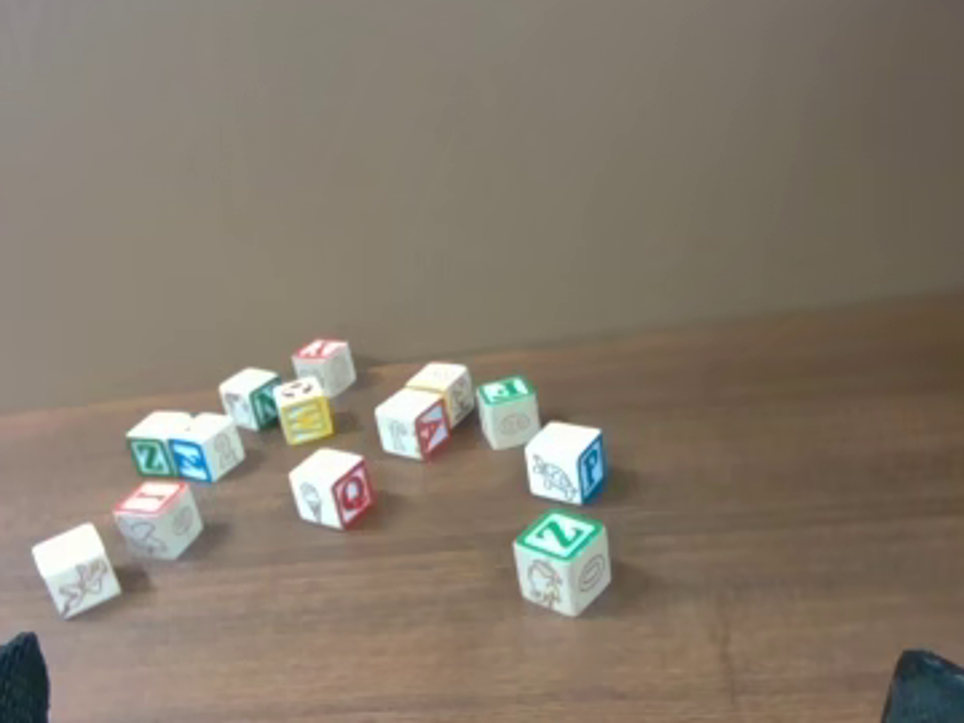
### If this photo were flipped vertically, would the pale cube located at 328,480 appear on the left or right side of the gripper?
left

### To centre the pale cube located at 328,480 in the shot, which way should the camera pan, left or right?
left

